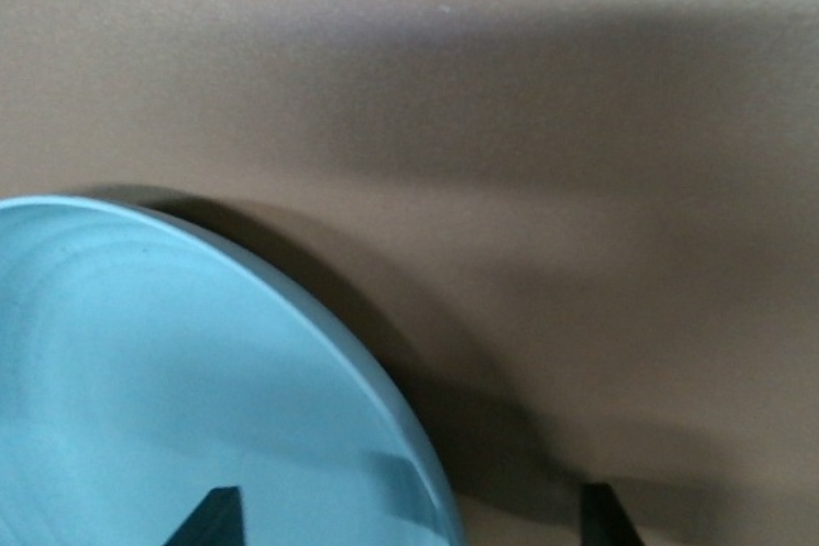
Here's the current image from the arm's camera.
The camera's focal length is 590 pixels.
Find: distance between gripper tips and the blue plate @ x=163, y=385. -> 8.8 cm
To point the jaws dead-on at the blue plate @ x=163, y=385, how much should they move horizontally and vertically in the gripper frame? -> left 8.1 cm, then up 2.3 cm
